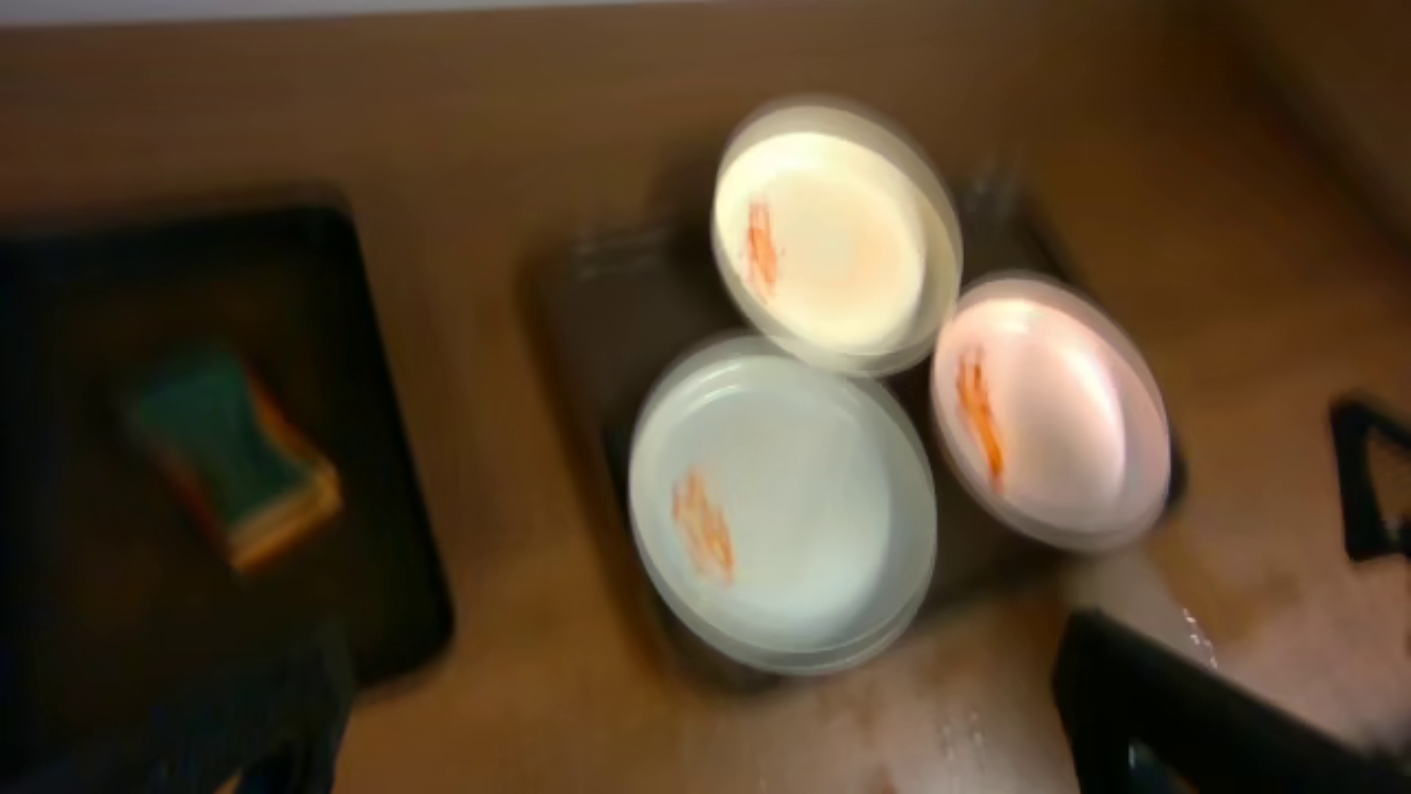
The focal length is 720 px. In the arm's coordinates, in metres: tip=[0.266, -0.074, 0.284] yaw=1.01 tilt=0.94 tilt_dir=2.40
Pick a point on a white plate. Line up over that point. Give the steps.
White plate: at (772, 444)
Spot straight below the gripper: (559, 727)
Offset right in the picture ≈ 0.115 m
Offset up in the picture ≈ 0.162 m
Picture right, in the arm's axes = (cos(yaw), sin(yaw)) = (cos(1.01), sin(1.01)) = (0.532, 0.847)
Picture up, in the arm's axes = (-sin(yaw), cos(yaw)) = (-0.847, 0.532)
Move = offset right × picture right + offset up × picture up = 0.115 × (0.532, 0.847) + 0.162 × (-0.847, 0.532) = (-0.076, 0.184) m
Target = tip + move = (0.266, -0.074) + (-0.076, 0.184) = (0.190, 0.110) m
Length of the move = √((-0.076)² + 0.184²) = 0.199 m
Lined up to begin with (within 0.02 m)? 0.199 ≥ 0.02, so no
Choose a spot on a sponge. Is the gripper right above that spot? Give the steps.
Sponge: at (252, 477)
Spot straight below the gripper: (559, 727)
Offset right in the picture ≈ -0.160 m
Offset up in the picture ≈ 0.108 m
Picture right, in the arm's axes = (cos(yaw), sin(yaw)) = (cos(1.01), sin(1.01)) = (0.532, 0.847)
Picture up, in the arm's axes = (-sin(yaw), cos(yaw)) = (-0.847, 0.532)
Move = offset right × picture right + offset up × picture up = -0.160 × (0.532, 0.847) + 0.108 × (-0.847, 0.532) = (-0.177, -0.078) m
Target = tip + move = (0.266, -0.074) + (-0.177, -0.078) = (0.089, -0.152) m
Length of the move = √((-0.177)² + (-0.078)²) = 0.193 m
Lined up (within 0.02 m)? 0.193 ≥ 0.02, so no
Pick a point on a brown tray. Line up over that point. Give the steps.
Brown tray: at (633, 298)
Spot straight below the gripper: (559, 727)
Offset right in the picture ≈ 0.023 m
Offset up in the picture ≈ 0.257 m
Picture right, in the arm's axes = (cos(yaw), sin(yaw)) = (cos(1.01), sin(1.01)) = (0.532, 0.847)
Picture up, in the arm's axes = (-sin(yaw), cos(yaw)) = (-0.847, 0.532)
Move = offset right × picture right + offset up × picture up = 0.023 × (0.532, 0.847) + 0.257 × (-0.847, 0.532) = (-0.205, 0.156) m
Target = tip + move = (0.266, -0.074) + (-0.205, 0.156) = (0.061, 0.082) m
Length of the move = √((-0.205)² + 0.156²) = 0.258 m
Lined up to begin with (within 0.02 m)? 0.258 ≥ 0.02, so no
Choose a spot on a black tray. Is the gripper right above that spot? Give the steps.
Black tray: at (128, 609)
Spot straight below the gripper: (559, 727)
Offset right in the picture ≈ -0.200 m
Offset up in the picture ≈ 0.046 m
Picture right, in the arm's axes = (cos(yaw), sin(yaw)) = (cos(1.01), sin(1.01)) = (0.532, 0.847)
Picture up, in the arm's axes = (-sin(yaw), cos(yaw)) = (-0.847, 0.532)
Move = offset right × picture right + offset up × picture up = -0.200 × (0.532, 0.847) + 0.046 × (-0.847, 0.532) = (-0.145, -0.145) m
Target = tip + move = (0.266, -0.074) + (-0.145, -0.145) = (0.121, -0.219) m
Length of the move = √((-0.145)² + (-0.145)²) = 0.205 m
Lined up (within 0.02 m)? 0.205 ≥ 0.02, so no
